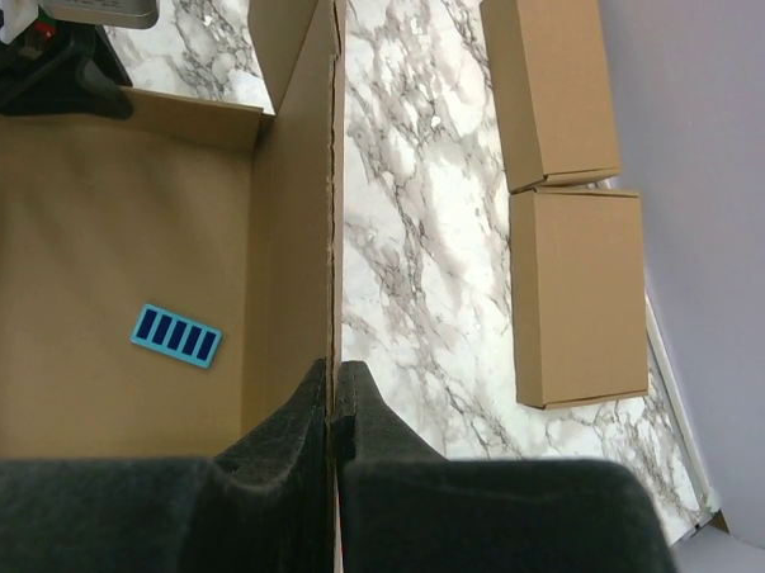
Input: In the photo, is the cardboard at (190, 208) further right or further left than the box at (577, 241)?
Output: left
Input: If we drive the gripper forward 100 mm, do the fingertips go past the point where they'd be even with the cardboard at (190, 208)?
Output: Nope.
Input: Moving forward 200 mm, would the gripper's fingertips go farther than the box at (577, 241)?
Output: Nope.
